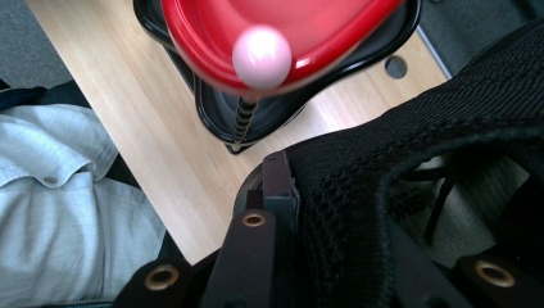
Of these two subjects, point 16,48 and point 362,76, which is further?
point 16,48

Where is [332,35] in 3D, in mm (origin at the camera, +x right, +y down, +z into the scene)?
(35, -68, 159)

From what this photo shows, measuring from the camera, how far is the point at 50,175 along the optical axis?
0.408 m

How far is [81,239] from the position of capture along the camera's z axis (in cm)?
41.2

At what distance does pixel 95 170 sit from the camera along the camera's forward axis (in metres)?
0.449

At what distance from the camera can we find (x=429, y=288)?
5.1 cm

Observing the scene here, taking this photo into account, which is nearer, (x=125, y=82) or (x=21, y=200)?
(x=21, y=200)

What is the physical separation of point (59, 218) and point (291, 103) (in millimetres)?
368

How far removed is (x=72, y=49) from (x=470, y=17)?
1604 millimetres

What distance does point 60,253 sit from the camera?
0.384m

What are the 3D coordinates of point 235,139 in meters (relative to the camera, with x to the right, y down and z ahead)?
(-0.046, -0.019, 0.357)

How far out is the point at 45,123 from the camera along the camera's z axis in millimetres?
474

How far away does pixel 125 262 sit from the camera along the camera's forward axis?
1.552 ft

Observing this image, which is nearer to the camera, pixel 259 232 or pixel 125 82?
pixel 259 232

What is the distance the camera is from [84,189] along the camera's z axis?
16.92 inches

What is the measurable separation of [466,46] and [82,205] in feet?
5.224

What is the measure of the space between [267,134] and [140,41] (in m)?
0.293

